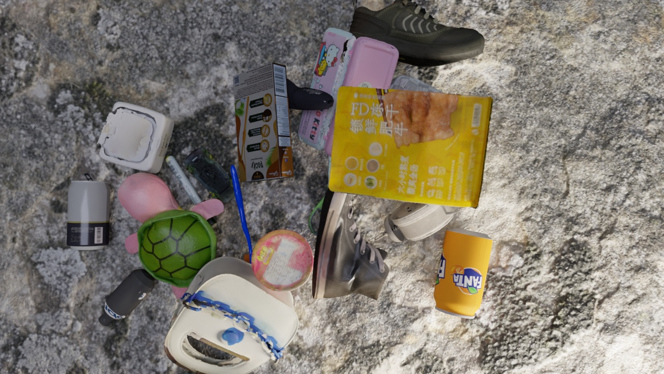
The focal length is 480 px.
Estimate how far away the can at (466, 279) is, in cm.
81.5
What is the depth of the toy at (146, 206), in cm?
80.0
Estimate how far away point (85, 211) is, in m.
0.776
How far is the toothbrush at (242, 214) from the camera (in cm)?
82.6
